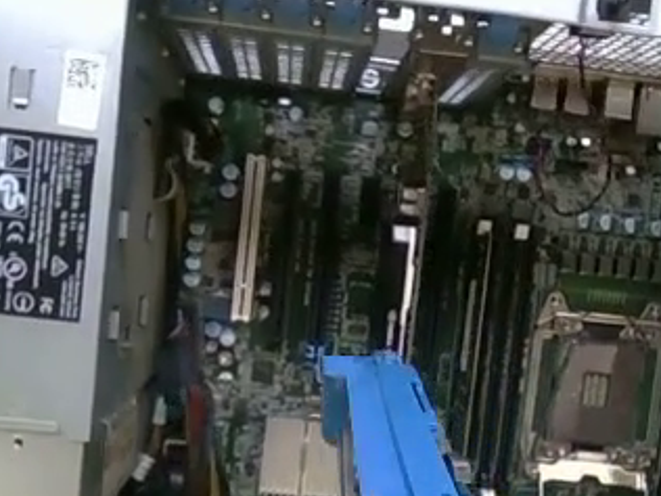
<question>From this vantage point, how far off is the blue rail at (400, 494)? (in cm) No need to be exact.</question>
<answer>13cm</answer>
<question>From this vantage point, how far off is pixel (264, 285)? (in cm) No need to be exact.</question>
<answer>43cm</answer>
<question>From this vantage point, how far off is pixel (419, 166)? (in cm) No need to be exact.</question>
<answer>38cm</answer>
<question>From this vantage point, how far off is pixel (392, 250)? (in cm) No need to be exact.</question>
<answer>37cm</answer>
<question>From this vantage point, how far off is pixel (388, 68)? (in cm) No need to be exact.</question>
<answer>37cm</answer>
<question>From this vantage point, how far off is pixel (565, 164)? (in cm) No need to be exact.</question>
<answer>44cm</answer>
